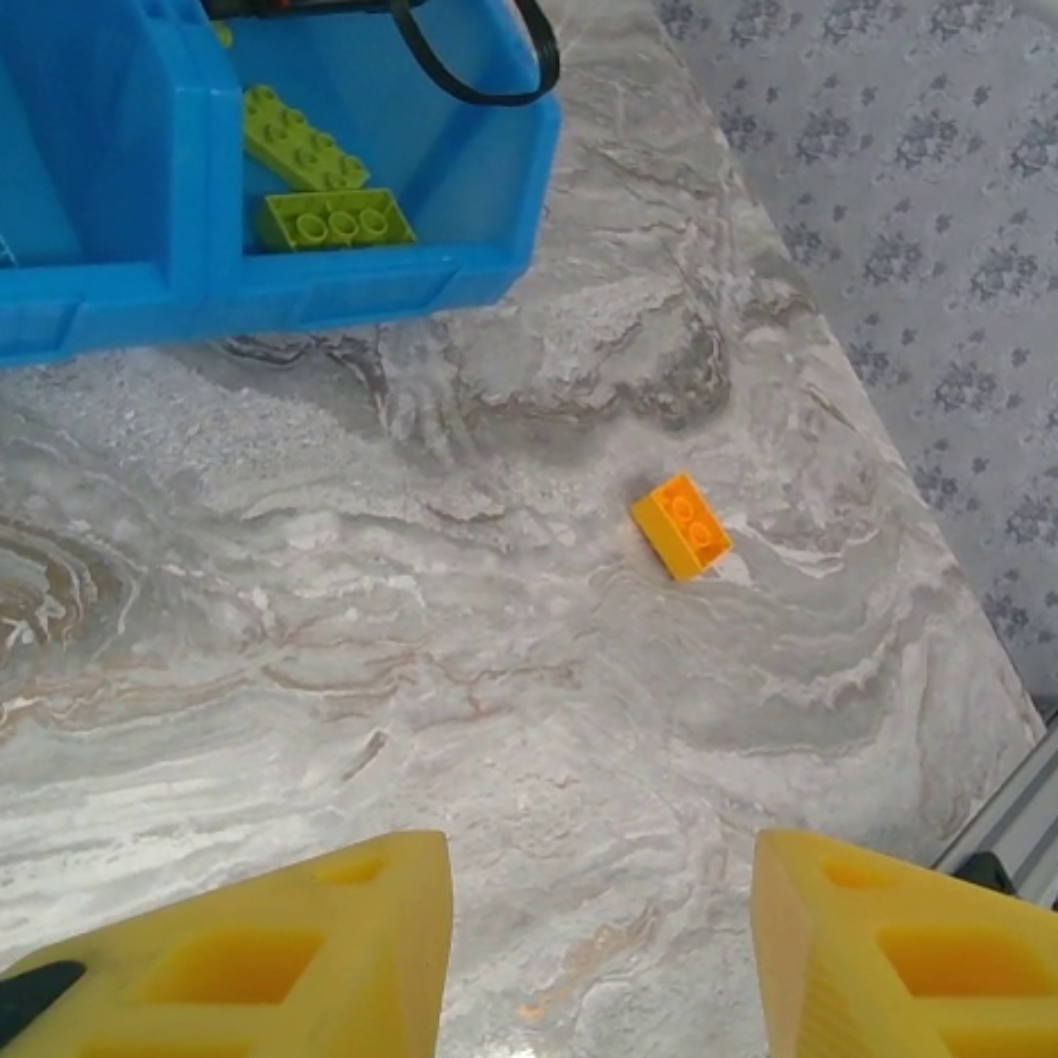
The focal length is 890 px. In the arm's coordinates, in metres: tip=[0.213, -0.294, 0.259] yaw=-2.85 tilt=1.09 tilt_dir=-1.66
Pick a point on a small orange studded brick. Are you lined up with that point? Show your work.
Small orange studded brick: at (683, 526)
Spot straight below the gripper: (136, 987)
Error right in the picture: about 0.207 m
Error up in the picture: about 0.221 m
Picture right, in the arm's axes = (cos(yaw), sin(yaw)) = (cos(-2.85), sin(-2.85)) = (-0.958, -0.287)
Picture up, in the arm's axes = (-sin(yaw), cos(yaw)) = (0.287, -0.958)
Move = error right * picture right + error up * picture up = 0.207 * (-0.958, -0.287) + 0.221 * (0.287, -0.958) = (-0.135, -0.271) m
Goal = tip + move = (0.213, -0.294) + (-0.135, -0.271) = (0.078, -0.565) m
Distance to move = sqrt((-0.135)^2 + (-0.271)^2) = 0.303 m
Lined up (within 0.02 m)? 0.303 >= 0.02, so no
